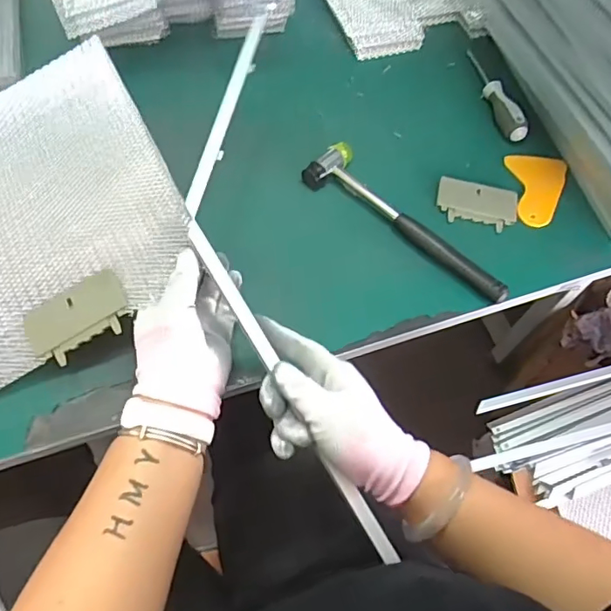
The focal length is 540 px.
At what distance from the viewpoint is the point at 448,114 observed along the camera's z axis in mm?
641

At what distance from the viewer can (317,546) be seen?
0.51m

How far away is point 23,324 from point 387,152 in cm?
41.7

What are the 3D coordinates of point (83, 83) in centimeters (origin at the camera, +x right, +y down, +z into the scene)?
(-22.7, -22.7, 55.4)

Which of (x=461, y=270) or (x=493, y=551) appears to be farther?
(x=461, y=270)

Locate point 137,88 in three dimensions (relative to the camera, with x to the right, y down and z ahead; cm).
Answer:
(-19.2, -24.8, 62.0)

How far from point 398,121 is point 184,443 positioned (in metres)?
0.45

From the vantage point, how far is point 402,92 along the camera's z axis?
2.188ft

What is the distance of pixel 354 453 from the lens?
0.40 metres

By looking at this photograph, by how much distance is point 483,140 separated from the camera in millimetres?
630

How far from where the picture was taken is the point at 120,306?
0.45 m

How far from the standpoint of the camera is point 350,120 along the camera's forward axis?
644 mm

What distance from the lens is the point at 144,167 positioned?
1.616 feet

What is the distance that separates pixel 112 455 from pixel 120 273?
15.9cm

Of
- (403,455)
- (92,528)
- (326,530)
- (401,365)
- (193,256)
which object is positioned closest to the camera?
(92,528)

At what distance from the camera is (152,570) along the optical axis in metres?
0.36

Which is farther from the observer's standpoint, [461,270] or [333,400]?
[461,270]

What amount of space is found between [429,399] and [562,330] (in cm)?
40.8

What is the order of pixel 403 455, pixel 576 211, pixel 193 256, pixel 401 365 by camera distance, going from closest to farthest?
pixel 403 455 < pixel 193 256 < pixel 576 211 < pixel 401 365

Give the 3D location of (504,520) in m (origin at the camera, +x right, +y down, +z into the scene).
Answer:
(0.149, 0.161, 0.404)

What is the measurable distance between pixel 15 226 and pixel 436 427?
1.12 metres

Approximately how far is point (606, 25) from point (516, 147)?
0.17 m

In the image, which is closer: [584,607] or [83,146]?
[584,607]
